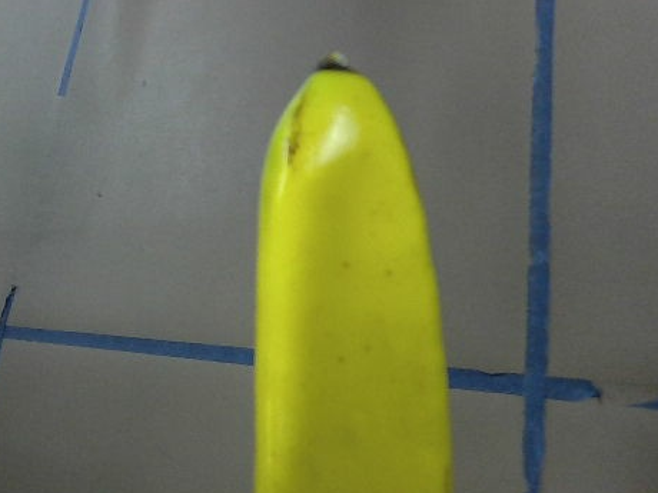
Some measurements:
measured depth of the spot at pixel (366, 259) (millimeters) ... 107
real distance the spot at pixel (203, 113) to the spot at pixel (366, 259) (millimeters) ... 385
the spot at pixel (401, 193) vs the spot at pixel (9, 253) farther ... spot at pixel (9, 253)
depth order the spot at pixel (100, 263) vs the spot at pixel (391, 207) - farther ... spot at pixel (100, 263)
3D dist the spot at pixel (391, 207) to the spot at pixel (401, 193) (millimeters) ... 4
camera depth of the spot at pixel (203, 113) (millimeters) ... 467
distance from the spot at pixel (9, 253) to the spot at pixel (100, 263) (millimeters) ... 110
